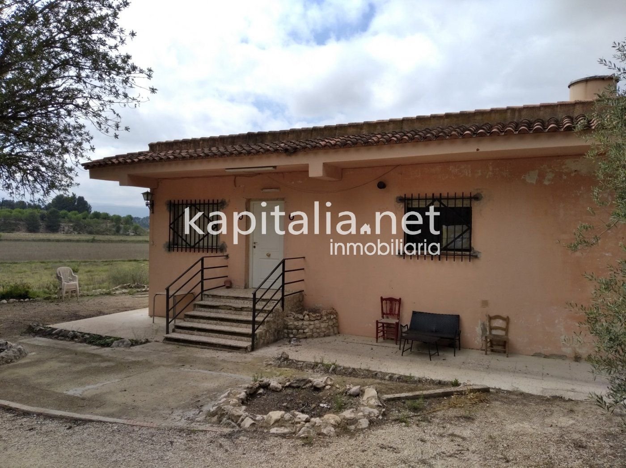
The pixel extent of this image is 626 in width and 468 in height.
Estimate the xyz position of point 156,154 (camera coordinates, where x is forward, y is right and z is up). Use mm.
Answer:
(9398, -3392, 1722)

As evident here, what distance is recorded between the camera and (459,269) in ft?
25.5

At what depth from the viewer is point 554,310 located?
714cm

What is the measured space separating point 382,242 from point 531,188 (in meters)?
2.77

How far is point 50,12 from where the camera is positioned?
26.6 ft

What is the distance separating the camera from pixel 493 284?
24.7ft

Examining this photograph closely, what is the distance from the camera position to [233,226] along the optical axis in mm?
9852

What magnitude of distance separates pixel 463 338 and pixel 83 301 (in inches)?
430

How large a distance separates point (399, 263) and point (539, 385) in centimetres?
321

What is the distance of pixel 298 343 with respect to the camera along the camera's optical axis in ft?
26.8

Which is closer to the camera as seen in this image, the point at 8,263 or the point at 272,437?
the point at 272,437

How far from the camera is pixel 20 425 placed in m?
4.55

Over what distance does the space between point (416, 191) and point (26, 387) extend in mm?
6865

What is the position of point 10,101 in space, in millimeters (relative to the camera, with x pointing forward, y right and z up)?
(7781, -5428, 2371)

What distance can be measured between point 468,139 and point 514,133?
0.66 meters

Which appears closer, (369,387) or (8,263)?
(369,387)

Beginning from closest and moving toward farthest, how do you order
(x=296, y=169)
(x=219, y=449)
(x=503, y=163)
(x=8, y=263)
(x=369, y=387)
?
(x=219, y=449)
(x=369, y=387)
(x=503, y=163)
(x=296, y=169)
(x=8, y=263)

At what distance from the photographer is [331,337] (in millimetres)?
8516

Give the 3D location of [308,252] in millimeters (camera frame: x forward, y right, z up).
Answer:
(9125, -89, -395)

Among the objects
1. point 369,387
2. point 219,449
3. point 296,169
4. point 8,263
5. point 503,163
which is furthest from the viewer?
point 8,263

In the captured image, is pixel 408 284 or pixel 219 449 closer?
pixel 219 449

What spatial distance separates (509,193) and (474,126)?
1.34m

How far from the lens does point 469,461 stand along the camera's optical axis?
3713 millimetres
